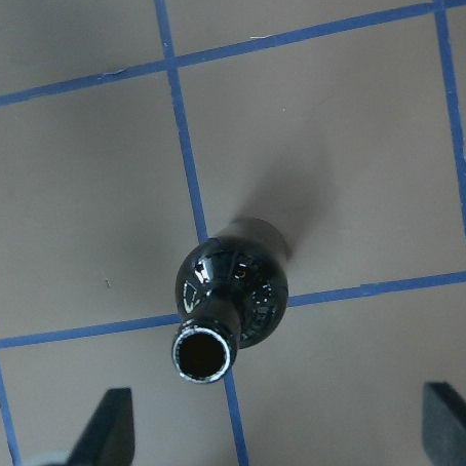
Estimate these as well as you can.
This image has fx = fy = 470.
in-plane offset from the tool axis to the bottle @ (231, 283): 1.7 cm to the left; 1.1 cm up
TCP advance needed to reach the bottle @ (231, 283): 11.6 cm
